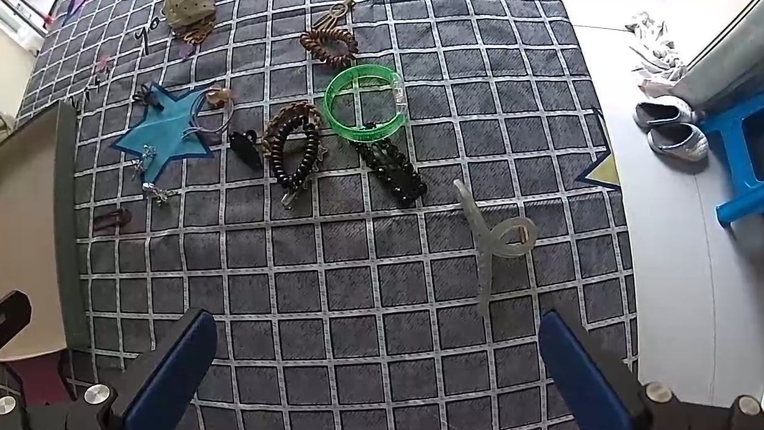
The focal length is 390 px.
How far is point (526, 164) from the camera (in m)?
0.32
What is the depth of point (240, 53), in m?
0.37
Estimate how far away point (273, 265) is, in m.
0.32
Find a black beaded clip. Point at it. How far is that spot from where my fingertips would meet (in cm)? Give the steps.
Where the fingertips would meet: at (379, 308), depth ≈ 12.9 cm
Black beaded clip: at (388, 163), depth ≈ 32.6 cm
Forward = object depth - fingertip depth = 32.6 - 12.9 = 19.7 cm
Right of the fingertips ≈ 0.9 cm
Down from the fingertips ≈ -6.9 cm
Straight-line distance = sqrt(forward^2 + right^2 + down^2) = sqrt(19.7^2 + 0.9^2 + (-6.9)^2) = 20.9 cm
